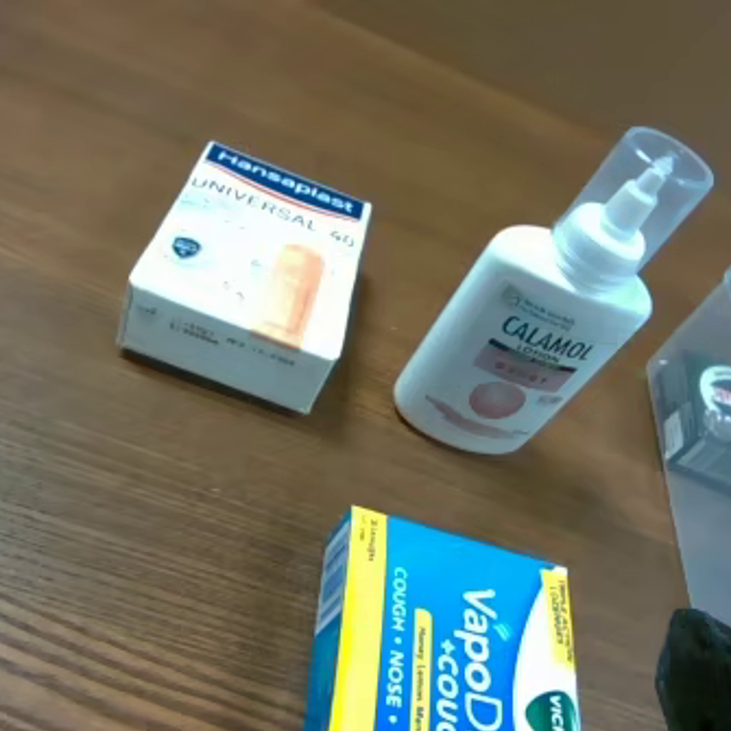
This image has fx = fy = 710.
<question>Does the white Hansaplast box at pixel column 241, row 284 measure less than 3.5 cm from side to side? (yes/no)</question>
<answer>no</answer>
